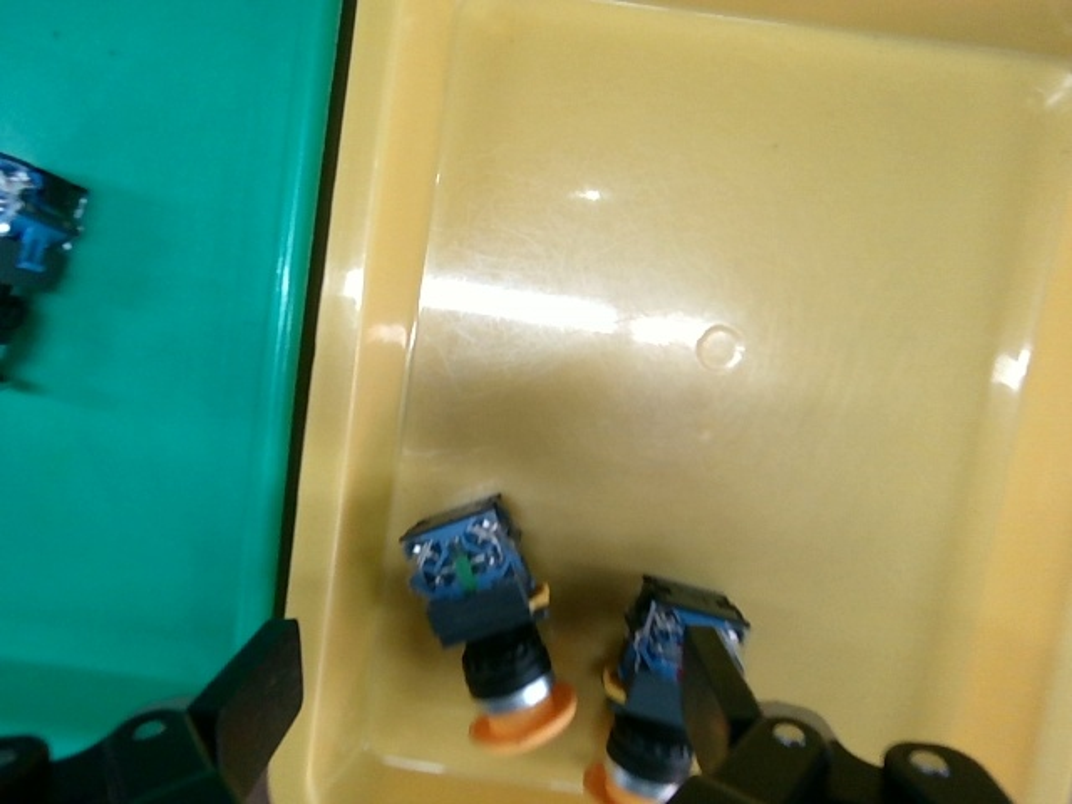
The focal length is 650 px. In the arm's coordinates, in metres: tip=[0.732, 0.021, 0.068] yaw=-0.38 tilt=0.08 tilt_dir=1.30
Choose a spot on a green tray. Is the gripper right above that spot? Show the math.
Green tray: pixel (146, 419)
Going straight down, the gripper lands at: (506, 585)
Gap right in the image ≈ -0.131 m
Gap up in the image ≈ 0.053 m
Image right, in the arm's axes = (cos(yaw), sin(yaw)) = (cos(-0.38), sin(-0.38)) = (0.929, -0.371)
Image up, in the arm's axes = (-sin(yaw), cos(yaw)) = (0.371, 0.929)
Move = gap right × image right + gap up × image up = -0.131 × (0.929, -0.371) + 0.053 × (0.371, 0.929) = (-0.102, 0.098) m
Goal = tip + move = (0.732, 0.021) + (-0.102, 0.098) = (0.630, 0.119) m
Distance to move = √((-0.102)² + 0.098²) = 0.141 m
Lined up (within 0.02 m)? 0.141 ≥ 0.02, so no
